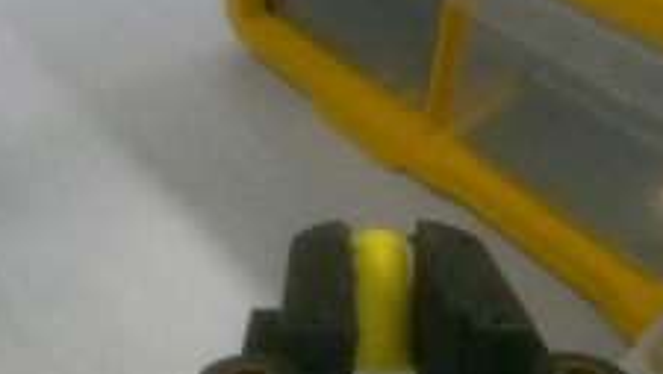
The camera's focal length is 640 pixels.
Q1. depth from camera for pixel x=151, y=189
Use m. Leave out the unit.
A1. 0.280

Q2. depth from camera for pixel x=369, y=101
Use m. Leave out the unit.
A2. 0.291

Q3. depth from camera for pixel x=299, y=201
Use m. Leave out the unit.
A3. 0.278

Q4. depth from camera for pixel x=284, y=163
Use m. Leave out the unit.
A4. 0.294

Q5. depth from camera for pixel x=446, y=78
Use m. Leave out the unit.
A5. 0.256

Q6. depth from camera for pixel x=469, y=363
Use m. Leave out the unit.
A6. 0.074

